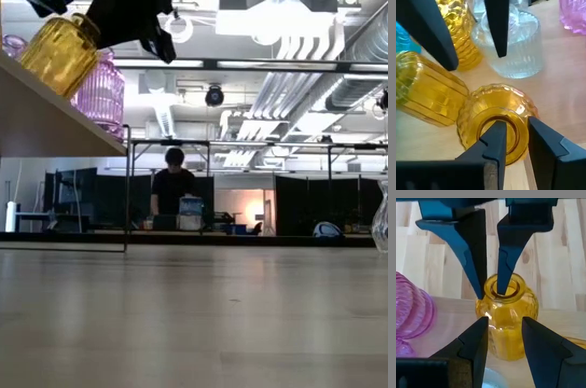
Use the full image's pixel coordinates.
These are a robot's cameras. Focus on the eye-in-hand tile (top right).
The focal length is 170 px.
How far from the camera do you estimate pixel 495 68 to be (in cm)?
21.1

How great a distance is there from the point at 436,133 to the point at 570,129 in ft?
0.544

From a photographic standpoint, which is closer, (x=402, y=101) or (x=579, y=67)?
(x=402, y=101)

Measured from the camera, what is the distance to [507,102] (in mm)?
105

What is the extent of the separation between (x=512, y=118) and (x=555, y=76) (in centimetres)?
12.6

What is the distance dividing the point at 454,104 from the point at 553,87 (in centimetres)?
11.5

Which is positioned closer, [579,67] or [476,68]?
[579,67]

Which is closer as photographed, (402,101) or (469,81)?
(402,101)

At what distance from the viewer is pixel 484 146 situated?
6.7 centimetres

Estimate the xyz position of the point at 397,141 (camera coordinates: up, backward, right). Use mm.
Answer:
(-65, -248, -131)

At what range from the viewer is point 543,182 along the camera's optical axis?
0.245ft

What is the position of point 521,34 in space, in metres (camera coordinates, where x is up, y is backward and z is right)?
(0.054, -0.152, 0.028)

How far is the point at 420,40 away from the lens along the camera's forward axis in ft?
0.246

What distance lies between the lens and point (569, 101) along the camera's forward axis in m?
0.186

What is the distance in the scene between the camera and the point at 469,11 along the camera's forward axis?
0.612 ft

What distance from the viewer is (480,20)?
0.535 feet

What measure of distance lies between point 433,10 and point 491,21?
27mm

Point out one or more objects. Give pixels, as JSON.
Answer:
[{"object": "clear ribbed vase", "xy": [513, 42]}]
